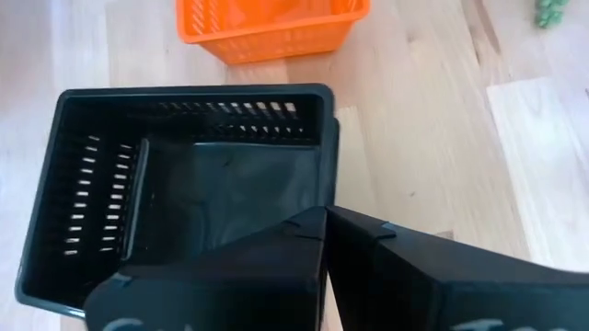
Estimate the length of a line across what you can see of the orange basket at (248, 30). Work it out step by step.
True span ≈ 11.0 cm
Opposite edges: (179, 32), (347, 32)
Span in pixels = 347 − 179 = 168 px
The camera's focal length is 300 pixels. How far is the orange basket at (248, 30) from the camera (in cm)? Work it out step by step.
Distance = focal length × true span ÷ span in pixels = 300 × 11.0 ÷ 168 = 19.6 cm
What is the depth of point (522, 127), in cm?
21.7
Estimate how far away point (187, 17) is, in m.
0.19
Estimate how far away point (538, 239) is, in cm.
20.5
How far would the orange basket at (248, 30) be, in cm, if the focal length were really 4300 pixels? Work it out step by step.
Distance = focal length × true span ÷ span in pixels = 4300 × 11.0 ÷ 168 = 281.5 cm
